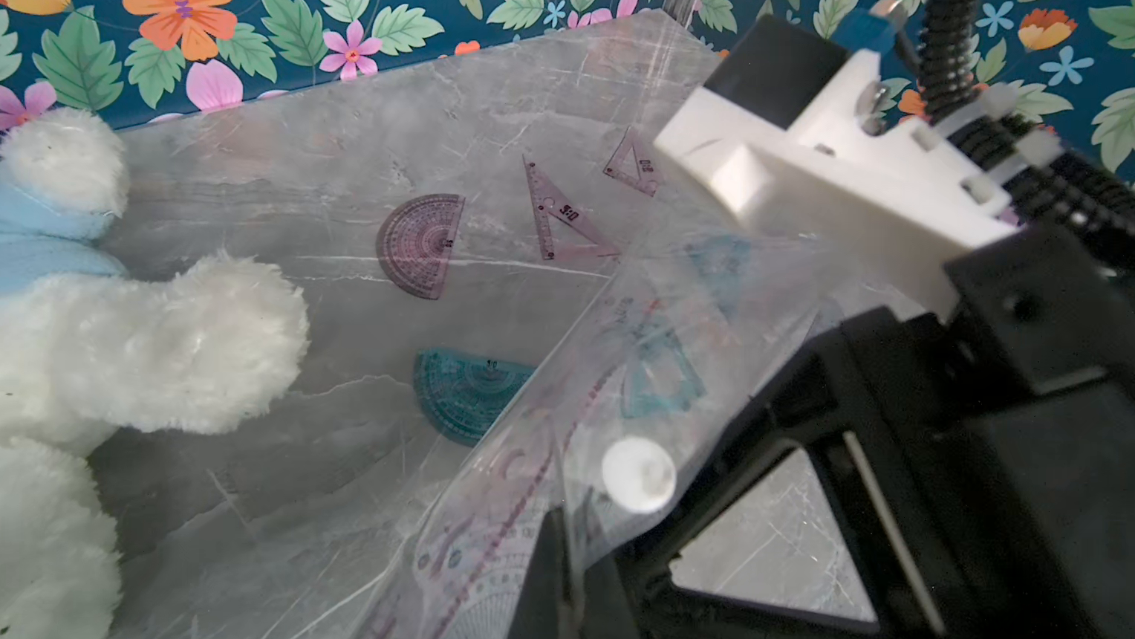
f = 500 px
Question: Tell me the distance between the camera and the ruler near (551,202). Measure in millimeters. Number only.
Answer: 448

Question: I'm curious how wide the purple protractor near (412,239) is. Measure in millimeters. Number only.
Answer: 58

Question: What's farther from the viewpoint: the teal protractor near (466,388) or the purple protractor near (412,239)?
Answer: purple protractor

